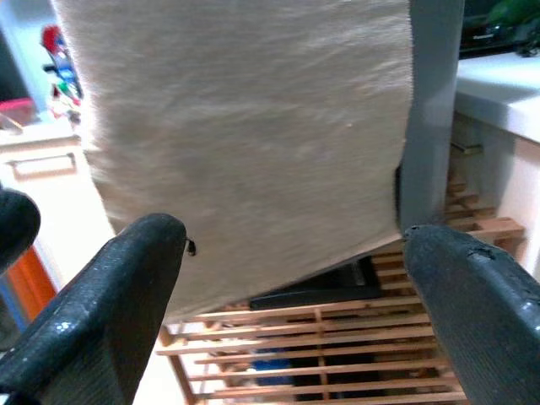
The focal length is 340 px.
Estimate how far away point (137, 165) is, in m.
0.297
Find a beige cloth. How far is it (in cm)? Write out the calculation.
Location: (244, 126)
Edges: (89, 161), (399, 161)
Span in the image = 399 - 89 = 310 px
True span ≈ 29.7 cm
Depth = focal length * true span / span in the image = 340 * 29.7 / 310 = 32.6 cm
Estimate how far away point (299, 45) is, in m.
0.284
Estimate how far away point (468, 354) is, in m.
0.074
